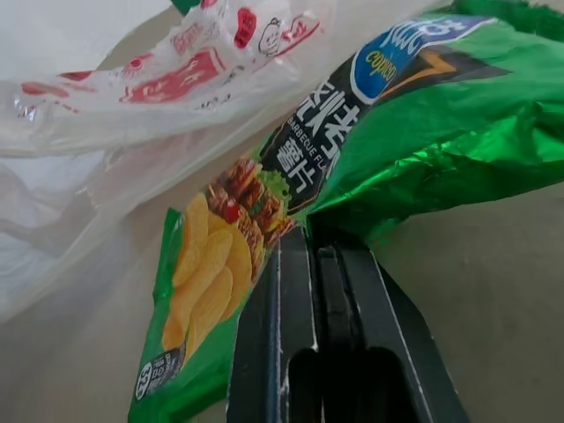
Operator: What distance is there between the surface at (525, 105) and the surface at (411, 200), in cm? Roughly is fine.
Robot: 3 centimeters
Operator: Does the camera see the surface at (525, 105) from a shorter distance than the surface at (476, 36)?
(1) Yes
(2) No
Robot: 1
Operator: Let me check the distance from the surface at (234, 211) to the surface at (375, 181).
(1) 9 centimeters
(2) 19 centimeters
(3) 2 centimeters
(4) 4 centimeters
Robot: 1
